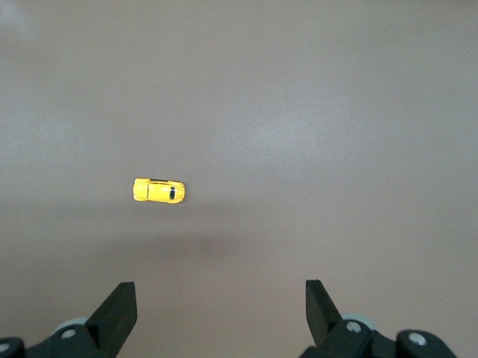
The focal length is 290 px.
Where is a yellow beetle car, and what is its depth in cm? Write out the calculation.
Pixel: (169, 192)
Opposite edges: (133, 188), (184, 192)
Apparent size = √((184 − 133)² + (192 − 188)²) = 51 px
Actual size ≈ 10.3 cm
Distance from the camera = focal length × actual size / apparent size = 290 × 10.3 / 51 = 58.6 cm
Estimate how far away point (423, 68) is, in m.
0.59
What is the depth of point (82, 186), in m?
0.61
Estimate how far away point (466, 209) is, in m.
0.61
